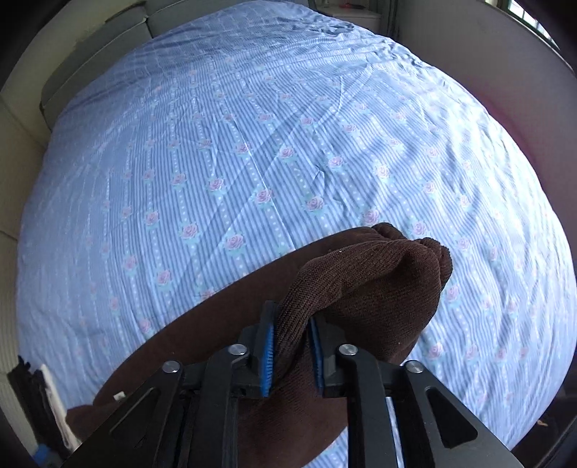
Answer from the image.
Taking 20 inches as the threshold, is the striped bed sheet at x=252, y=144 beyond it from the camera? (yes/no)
No
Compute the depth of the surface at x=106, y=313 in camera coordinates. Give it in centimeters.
23.2 centimeters, roughly.
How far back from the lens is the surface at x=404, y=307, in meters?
It's about 0.105 meters away.
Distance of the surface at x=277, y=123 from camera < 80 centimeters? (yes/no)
Yes
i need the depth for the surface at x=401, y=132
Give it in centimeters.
Roughly 29.2 centimeters from the viewpoint.
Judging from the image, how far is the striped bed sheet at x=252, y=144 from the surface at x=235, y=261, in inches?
roughly 6.8 inches
